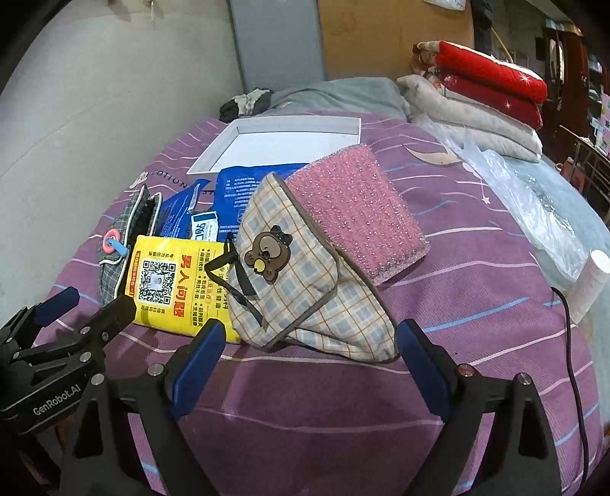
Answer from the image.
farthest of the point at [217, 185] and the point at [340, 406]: The point at [217, 185]
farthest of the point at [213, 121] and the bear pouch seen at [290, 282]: The point at [213, 121]
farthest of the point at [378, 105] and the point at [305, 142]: The point at [378, 105]
